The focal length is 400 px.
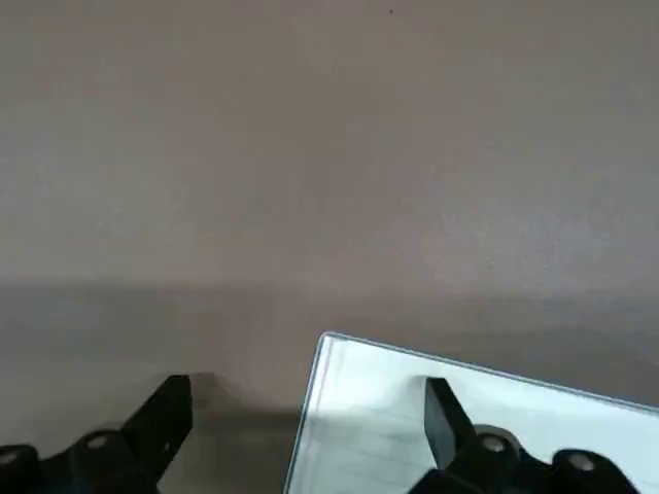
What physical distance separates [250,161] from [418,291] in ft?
0.271

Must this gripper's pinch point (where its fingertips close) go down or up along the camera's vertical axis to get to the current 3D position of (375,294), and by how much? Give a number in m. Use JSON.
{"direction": "up", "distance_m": 0.034}

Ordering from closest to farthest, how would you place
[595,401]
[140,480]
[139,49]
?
1. [140,480]
2. [595,401]
3. [139,49]

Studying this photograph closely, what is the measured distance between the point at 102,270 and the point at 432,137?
5.48 inches

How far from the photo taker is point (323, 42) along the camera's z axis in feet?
0.524

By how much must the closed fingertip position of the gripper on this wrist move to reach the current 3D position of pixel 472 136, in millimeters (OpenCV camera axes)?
(64, -97, 2)

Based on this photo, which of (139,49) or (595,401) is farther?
(139,49)

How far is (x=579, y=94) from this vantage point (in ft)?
0.522

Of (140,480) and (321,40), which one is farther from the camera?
(321,40)

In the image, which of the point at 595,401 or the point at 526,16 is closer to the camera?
the point at 595,401

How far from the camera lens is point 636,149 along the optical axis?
15.8 centimetres

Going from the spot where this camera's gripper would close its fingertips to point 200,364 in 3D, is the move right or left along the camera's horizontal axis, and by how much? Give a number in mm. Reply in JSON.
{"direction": "left", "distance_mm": 42}

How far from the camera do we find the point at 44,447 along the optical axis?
5.88 inches

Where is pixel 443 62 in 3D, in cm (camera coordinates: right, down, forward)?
(4.5, -7.7, 16.0)

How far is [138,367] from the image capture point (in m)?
0.151

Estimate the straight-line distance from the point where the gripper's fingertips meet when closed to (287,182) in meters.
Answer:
0.078

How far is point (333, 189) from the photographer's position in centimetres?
15.6

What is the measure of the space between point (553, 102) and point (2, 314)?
232 mm

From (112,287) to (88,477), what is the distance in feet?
0.293

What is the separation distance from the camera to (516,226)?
15.5 cm

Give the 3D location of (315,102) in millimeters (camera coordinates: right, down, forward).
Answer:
(-6, -60, 158)

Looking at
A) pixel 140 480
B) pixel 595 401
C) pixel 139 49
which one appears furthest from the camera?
pixel 139 49

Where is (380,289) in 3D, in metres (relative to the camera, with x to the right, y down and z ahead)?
(0.019, 0.014, 0.154)

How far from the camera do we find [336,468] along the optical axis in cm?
14.4

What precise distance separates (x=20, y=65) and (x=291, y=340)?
0.507ft

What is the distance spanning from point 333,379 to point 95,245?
0.345 ft

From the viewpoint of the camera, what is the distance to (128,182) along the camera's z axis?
6.13 inches
